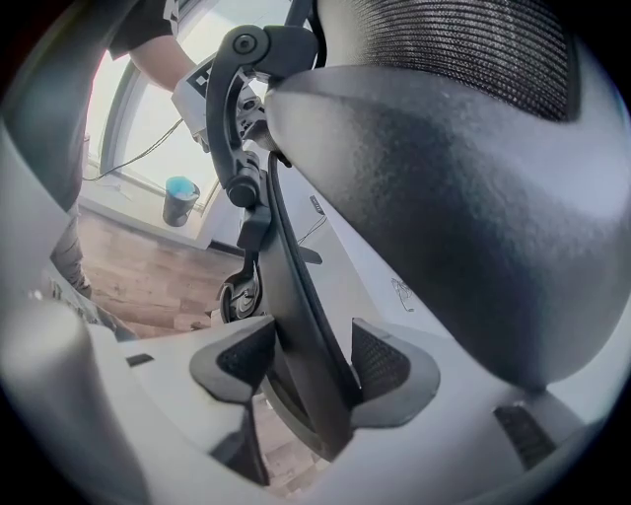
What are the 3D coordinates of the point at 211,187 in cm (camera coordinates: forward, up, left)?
(98.0, 48.8, 82.4)

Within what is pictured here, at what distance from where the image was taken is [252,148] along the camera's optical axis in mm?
613

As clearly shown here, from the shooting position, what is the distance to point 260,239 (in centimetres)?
13.6

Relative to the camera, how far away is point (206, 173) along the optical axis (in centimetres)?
88.6

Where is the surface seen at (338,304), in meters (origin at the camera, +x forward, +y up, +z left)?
(0.631, -0.240, -0.098)

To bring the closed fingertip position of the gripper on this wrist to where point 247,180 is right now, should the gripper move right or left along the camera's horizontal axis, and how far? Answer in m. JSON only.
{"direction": "left", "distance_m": 0.054}

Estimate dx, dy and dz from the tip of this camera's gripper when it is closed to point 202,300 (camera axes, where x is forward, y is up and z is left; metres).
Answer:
(0.685, -0.270, 0.721)

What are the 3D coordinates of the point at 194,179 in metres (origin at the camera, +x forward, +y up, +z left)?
(0.879, 0.537, 0.920)

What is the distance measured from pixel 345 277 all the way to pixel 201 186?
1.234 m

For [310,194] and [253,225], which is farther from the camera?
[310,194]

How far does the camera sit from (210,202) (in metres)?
0.941

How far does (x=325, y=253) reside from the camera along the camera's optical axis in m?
0.739

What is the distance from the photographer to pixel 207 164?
2.769ft

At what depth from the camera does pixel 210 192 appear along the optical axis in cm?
96.9

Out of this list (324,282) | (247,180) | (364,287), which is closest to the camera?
(247,180)

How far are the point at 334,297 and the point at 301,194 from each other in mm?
642

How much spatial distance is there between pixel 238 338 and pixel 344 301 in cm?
60.1

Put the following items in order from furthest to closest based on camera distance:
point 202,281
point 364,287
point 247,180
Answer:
point 202,281 > point 364,287 > point 247,180

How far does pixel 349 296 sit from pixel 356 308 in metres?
0.057

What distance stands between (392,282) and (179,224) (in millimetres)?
1502

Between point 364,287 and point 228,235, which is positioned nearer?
point 364,287

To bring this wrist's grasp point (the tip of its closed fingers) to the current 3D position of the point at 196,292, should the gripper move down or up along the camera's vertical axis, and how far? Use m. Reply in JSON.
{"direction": "down", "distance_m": 0.222}

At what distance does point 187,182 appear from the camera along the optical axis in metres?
0.733

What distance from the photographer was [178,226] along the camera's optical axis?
2.786ft

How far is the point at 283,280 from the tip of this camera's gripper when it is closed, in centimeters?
3.5

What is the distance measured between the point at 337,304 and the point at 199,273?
941 mm

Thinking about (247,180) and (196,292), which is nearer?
(247,180)
